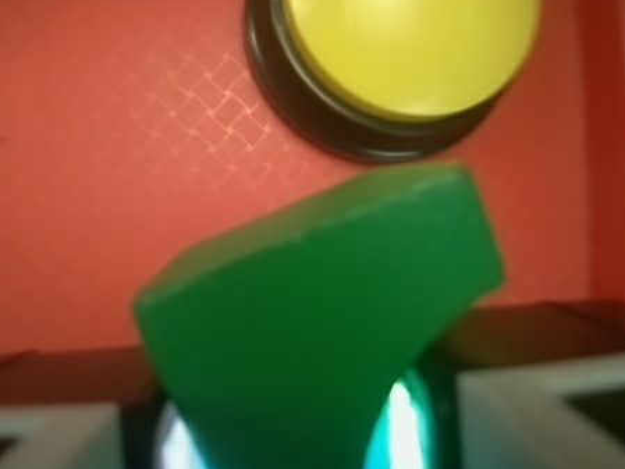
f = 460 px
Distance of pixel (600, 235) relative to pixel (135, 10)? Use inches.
7.0 inches
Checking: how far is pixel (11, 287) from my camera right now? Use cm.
13.6 centimeters
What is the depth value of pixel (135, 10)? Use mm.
138 millimeters
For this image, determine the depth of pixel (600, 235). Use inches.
6.5 inches
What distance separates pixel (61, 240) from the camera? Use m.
0.138 meters
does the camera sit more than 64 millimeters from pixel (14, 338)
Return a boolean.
true
